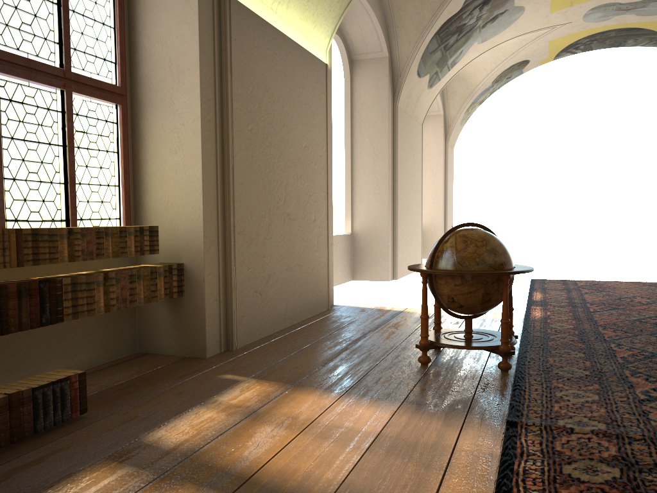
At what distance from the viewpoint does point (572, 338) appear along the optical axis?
22.6 ft

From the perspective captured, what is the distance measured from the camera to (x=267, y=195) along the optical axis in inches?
286

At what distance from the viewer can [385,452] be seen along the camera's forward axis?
11.9ft

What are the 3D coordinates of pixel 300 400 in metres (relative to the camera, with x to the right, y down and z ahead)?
(-0.23, 1.18, 4.70)

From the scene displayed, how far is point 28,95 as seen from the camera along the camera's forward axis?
503 centimetres

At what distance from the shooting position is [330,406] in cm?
453

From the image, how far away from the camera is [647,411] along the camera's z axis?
4.29 metres

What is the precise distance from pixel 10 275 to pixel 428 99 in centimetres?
1328

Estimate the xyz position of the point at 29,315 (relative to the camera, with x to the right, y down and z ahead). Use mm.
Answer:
(-2273, 437, 4321)

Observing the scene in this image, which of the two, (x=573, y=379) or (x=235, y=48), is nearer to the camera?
(x=573, y=379)

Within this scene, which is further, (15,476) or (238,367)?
(238,367)

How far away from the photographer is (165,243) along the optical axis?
6.24 m

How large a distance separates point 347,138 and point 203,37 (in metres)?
7.78

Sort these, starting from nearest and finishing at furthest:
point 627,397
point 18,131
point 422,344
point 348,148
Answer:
point 627,397
point 18,131
point 422,344
point 348,148

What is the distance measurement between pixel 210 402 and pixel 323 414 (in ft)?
3.19

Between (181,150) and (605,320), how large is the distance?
6.17 m

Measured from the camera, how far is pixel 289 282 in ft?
26.0

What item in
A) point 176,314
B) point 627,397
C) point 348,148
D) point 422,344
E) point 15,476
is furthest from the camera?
point 348,148

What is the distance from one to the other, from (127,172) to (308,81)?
136 inches

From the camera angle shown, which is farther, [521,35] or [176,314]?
[521,35]

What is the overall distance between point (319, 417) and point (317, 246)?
4.83 m

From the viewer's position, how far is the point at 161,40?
6.09 m

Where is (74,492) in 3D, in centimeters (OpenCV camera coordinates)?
(-140, 129, 314)
